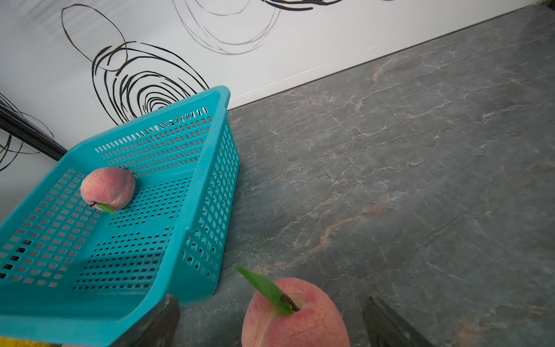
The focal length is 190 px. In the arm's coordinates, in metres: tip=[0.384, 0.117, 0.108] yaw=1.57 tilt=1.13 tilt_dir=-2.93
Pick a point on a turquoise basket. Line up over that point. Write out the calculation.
Turquoise basket: pixel (89, 266)
Where the gripper would land: (304, 296)
Offset right in the picture ≈ -0.361 m
Offset up in the picture ≈ 0.051 m
Picture right, in the arm's axes = (cos(yaw), sin(yaw)) = (cos(1.57), sin(1.57)) = (0.001, 1.000)
Picture up, in the arm's axes = (-sin(yaw), cos(yaw)) = (-1.000, 0.001)
Move = offset right * picture right + offset up * picture up = -0.361 * (0.001, 1.000) + 0.051 * (-1.000, 0.001) = (-0.051, -0.361) m
Target = tip + move = (0.384, 0.117) + (-0.051, -0.361) = (0.333, -0.244) m
Distance to move = sqrt((-0.051)^2 + (-0.361)^2) = 0.365 m
Lined up to begin with (within 0.02 m)? 0.365 >= 0.02, so no
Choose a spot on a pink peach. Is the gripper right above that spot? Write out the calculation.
Pink peach: pixel (108, 184)
Where the gripper would land: (304, 296)
Offset right in the picture ≈ -0.324 m
Offset up in the picture ≈ 0.160 m
Picture right, in the arm's axes = (cos(yaw), sin(yaw)) = (cos(1.57), sin(1.57)) = (0.001, 1.000)
Picture up, in the arm's axes = (-sin(yaw), cos(yaw)) = (-1.000, 0.001)
Move = offset right * picture right + offset up * picture up = -0.324 * (0.001, 1.000) + 0.160 * (-1.000, 0.001) = (-0.160, -0.324) m
Target = tip + move = (0.384, 0.117) + (-0.160, -0.324) = (0.224, -0.207) m
Distance to move = sqrt((-0.160)^2 + (-0.324)^2) = 0.361 m
Lined up (within 0.02 m)? 0.361 >= 0.02, so no
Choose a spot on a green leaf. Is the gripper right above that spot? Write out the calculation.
Green leaf: pixel (103, 206)
Where the gripper would land: (304, 296)
Offset right in the picture ≈ -0.343 m
Offset up in the picture ≈ 0.133 m
Picture right, in the arm's axes = (cos(yaw), sin(yaw)) = (cos(1.57), sin(1.57)) = (0.001, 1.000)
Picture up, in the arm's axes = (-sin(yaw), cos(yaw)) = (-1.000, 0.001)
Move = offset right * picture right + offset up * picture up = -0.343 * (0.001, 1.000) + 0.133 * (-1.000, 0.001) = (-0.133, -0.343) m
Target = tip + move = (0.384, 0.117) + (-0.133, -0.343) = (0.251, -0.226) m
Distance to move = sqrt((-0.133)^2 + (-0.343)^2) = 0.368 m
Lined up (within 0.02 m)? 0.368 >= 0.02, so no
